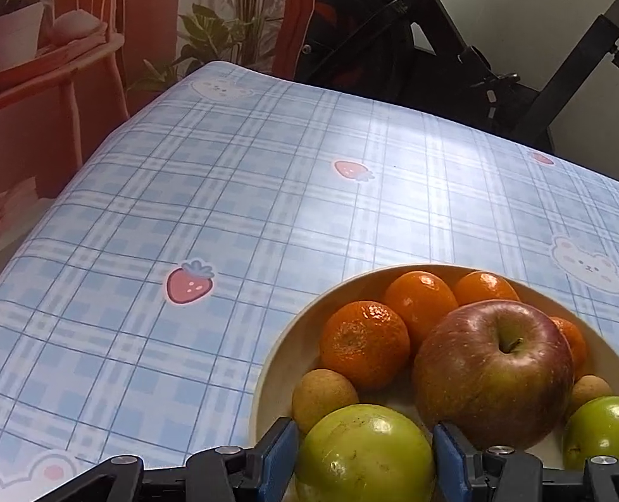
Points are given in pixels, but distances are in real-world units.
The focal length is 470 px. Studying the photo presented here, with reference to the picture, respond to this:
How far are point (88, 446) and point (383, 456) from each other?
126mm

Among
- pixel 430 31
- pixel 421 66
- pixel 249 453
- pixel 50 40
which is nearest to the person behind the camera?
pixel 249 453

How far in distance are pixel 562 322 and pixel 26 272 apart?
0.292 metres

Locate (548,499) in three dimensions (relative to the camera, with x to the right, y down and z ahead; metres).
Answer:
(0.051, 0.052, 0.082)

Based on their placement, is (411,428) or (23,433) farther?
(23,433)

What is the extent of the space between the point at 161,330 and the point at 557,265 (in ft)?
0.854

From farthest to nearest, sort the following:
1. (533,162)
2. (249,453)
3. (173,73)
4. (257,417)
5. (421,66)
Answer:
(421,66) → (173,73) → (533,162) → (257,417) → (249,453)

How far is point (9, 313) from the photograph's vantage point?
0.213 meters

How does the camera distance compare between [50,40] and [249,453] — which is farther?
[50,40]

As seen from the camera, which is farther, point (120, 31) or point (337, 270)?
point (120, 31)

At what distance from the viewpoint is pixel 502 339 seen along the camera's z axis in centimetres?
16.3

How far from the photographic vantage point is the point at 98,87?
68.6 cm

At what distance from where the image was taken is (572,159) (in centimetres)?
120.1

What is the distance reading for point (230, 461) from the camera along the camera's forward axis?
0.100 metres

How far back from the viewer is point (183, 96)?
413mm

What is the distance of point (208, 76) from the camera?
1.493 ft

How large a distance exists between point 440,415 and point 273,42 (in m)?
0.985

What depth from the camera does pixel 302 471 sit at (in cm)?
13.2

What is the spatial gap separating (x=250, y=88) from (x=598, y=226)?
1.124 ft

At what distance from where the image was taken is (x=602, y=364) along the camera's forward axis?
0.207m

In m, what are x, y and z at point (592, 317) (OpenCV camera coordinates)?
(0.183, 0.039, 0.267)

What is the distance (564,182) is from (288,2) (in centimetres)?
77.7

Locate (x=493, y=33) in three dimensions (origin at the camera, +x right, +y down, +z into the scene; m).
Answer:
(0.488, -0.626, 1.154)
